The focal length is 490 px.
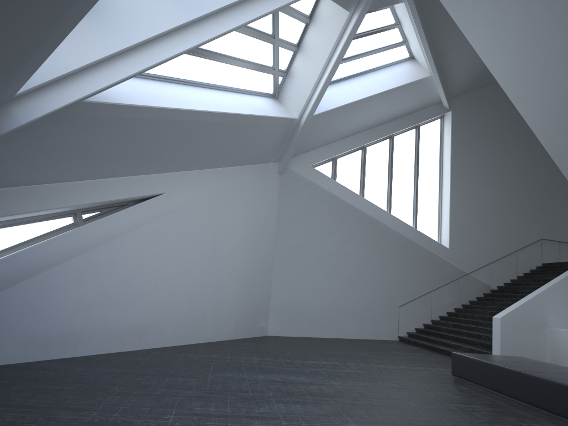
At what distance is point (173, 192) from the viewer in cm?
1219

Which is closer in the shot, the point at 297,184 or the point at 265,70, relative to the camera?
the point at 265,70

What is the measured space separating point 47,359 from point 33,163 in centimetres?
349

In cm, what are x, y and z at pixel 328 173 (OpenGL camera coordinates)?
(172, 150, -1891)

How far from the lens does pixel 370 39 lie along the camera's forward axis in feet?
53.6

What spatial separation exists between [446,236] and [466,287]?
221cm

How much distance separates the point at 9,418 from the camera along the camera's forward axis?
513 cm

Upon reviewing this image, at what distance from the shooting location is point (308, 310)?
56.5 feet

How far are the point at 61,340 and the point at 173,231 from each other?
3.77m

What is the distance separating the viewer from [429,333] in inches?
693

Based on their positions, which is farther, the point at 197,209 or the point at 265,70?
the point at 265,70

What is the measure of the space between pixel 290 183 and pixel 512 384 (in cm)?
1106

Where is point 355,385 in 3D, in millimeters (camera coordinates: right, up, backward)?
(1237, -2975, -8470)

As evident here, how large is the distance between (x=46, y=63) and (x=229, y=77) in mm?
6378

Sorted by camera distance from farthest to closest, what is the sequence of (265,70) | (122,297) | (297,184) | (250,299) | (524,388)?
1. (297,184)
2. (250,299)
3. (265,70)
4. (122,297)
5. (524,388)

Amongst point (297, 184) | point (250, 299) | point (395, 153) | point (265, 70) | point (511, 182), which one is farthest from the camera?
point (511, 182)

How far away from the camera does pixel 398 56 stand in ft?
59.5

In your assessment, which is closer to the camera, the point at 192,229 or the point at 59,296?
the point at 59,296

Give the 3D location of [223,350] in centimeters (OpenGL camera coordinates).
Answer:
(-146, -331, -1182)

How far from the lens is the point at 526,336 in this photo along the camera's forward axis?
1238 cm

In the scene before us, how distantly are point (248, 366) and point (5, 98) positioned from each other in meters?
6.28

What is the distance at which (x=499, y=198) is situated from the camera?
70.0 feet

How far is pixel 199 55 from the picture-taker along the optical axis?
11392 millimetres
